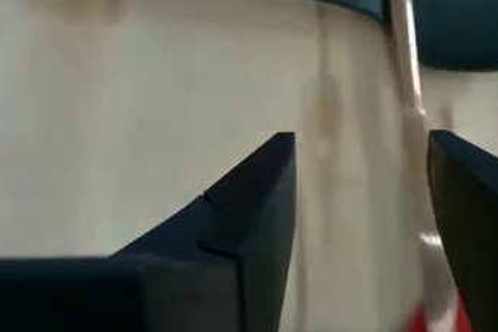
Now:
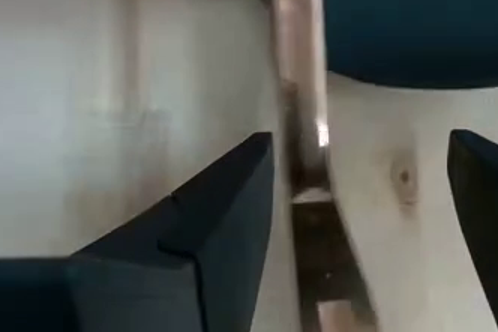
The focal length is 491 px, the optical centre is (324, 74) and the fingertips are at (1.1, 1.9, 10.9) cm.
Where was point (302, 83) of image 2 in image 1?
[407, 62]
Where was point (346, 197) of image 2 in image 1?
[423, 122]
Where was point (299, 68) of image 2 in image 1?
[405, 56]
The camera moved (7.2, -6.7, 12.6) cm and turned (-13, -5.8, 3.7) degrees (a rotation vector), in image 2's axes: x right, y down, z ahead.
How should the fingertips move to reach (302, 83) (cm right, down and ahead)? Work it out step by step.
Same point in image 1: (407, 62)
Lens distortion: small
Without the rotation = (407, 62) rotated by (13, 5.8, -3.7) degrees = (458, -61)
Parallax in x = 458 - 302 = 156 px
Pixels from centre = 458 - 324 = 134 px
Depth = (focal length * move right - pixels from centre * move ahead) / parallax = (491 * 7.2 - 134 * 12.6) / 156 = (3535.2 - 1688.4) / 156 = 1846.8 / 156 = 11.8 cm
Right of the camera = (x - centre x) * depth / focal length = (302 - 324) * 11.8 / 491 = -0.5 cm
Down from the camera = (y - centre y) * depth / focal length = (83 - 74) * 11.8 / 491 = 0.2 cm
Offset = (right, down, depth) - fingertips = (-0.5, 0.2, 11.8) - (1.1, 1.9, 10.9) = (-1.6, -1.7, 0.9) cm
Between the fingers? maybe
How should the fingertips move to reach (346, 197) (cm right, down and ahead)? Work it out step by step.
Same point in image 1: (423, 122)
Lens distortion: small
Without the rotation = (423, 122) rotated by (13, 5.8, -3.7) degrees = (476, 1)
Parallax in y = 1 - 197 = -196 px
Pixels from centre = 1 - 74 = -73 px
Depth = (focal length * move down - pixels from centre * move ahead) / parallax = (491 * (-6.7) - (-73) * 12.6) / (-196) = (-3289.7 - (-919.8)) / (-196) = -2369.9 / (-196) = 12.1 cm
Right of the camera = (x - centre x) * depth / focal length = (346 - 324) * 12.1 / 491 = 0.5 cm
Down from the camera = (y - centre y) * depth / focal length = (197 - 74) * 12.1 / 491 = 3.0 cm
Offset = (right, down, depth) - fingertips = (0.5, 3.0, 12.1) - (1.1, 1.9, 10.9) = (-0.6, 1.1, 1.2) cm
Between the fingers? maybe
